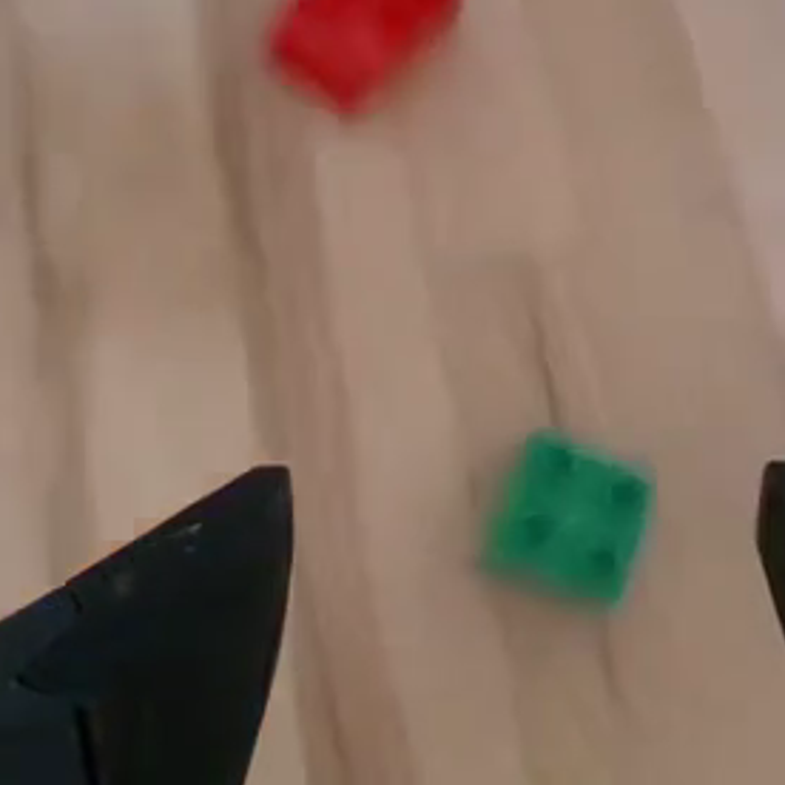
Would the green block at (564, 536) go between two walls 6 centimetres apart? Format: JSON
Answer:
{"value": true}
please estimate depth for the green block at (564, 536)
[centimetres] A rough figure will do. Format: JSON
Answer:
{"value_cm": 20}
